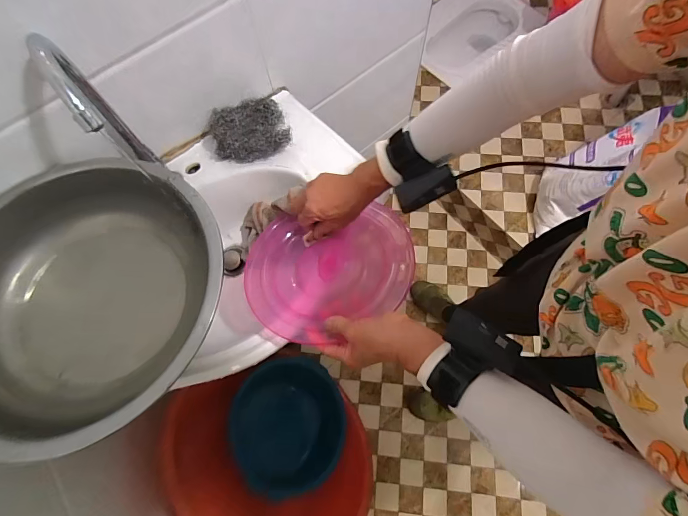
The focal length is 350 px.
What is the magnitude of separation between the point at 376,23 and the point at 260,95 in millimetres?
291

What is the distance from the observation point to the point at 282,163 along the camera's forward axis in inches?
24.65

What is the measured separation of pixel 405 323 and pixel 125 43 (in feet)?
1.667

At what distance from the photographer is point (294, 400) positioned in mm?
1053

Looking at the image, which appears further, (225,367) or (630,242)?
(225,367)

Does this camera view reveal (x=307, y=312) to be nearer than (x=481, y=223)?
Yes

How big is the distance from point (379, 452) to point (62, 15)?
117.2cm

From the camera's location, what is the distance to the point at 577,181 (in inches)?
36.21

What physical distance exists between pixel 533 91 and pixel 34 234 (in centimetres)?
69.5

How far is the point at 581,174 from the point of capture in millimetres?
912

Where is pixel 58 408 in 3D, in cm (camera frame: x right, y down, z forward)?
(-34.1, 18.0, 42.3)

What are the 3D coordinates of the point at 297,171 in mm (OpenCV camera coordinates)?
(-81, -152, 622)

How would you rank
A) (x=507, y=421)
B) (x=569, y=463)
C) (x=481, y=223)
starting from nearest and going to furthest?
(x=569, y=463) → (x=507, y=421) → (x=481, y=223)

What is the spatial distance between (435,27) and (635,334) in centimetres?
146.0

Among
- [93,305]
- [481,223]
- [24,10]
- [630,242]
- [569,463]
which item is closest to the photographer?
[630,242]

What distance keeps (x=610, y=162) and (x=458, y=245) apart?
1.629 ft

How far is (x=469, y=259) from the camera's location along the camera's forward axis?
125.7cm

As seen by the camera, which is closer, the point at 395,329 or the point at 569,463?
the point at 569,463

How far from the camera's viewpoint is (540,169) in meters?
1.124

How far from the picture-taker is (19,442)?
382 millimetres

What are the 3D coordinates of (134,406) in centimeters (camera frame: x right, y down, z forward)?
(-22.8, 16.1, 38.5)

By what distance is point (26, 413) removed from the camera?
0.410m

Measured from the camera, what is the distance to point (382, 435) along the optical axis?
1.085 metres
